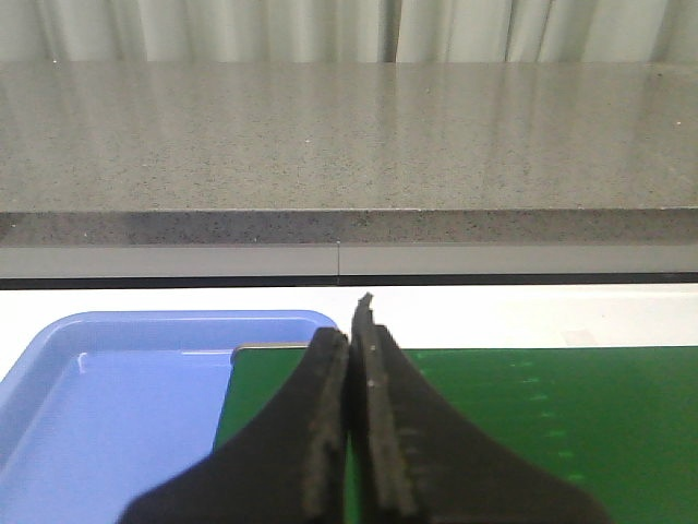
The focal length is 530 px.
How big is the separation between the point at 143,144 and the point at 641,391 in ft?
1.974

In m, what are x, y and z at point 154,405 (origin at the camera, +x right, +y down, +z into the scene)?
(-0.158, 0.135, 0.435)

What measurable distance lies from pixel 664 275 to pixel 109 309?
591 mm

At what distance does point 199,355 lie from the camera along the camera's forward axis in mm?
485

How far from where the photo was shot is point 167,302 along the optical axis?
1.813ft

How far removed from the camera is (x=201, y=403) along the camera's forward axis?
0.437m

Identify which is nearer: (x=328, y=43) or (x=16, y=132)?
(x=16, y=132)

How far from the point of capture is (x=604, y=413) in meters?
0.346

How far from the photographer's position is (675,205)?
0.543 m

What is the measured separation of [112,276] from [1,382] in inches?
7.00

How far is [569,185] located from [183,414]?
17.78 inches

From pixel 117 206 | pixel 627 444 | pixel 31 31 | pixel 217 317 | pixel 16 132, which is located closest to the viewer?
pixel 627 444

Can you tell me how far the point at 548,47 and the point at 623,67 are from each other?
14.9cm

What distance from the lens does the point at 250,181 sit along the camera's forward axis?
59.0 cm

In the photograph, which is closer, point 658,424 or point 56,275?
point 658,424

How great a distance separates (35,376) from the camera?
43.5 centimetres

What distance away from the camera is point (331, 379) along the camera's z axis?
90 mm

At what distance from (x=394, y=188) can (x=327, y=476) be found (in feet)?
1.720

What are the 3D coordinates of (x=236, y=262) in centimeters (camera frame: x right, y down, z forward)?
(-12.1, 2.6, 57.0)

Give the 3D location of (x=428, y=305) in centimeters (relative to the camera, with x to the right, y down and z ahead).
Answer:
(8.2, 7.0, 56.0)

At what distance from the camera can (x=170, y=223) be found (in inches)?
21.08

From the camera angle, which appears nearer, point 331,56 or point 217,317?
point 217,317

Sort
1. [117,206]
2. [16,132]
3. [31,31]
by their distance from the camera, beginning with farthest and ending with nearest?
[31,31], [16,132], [117,206]
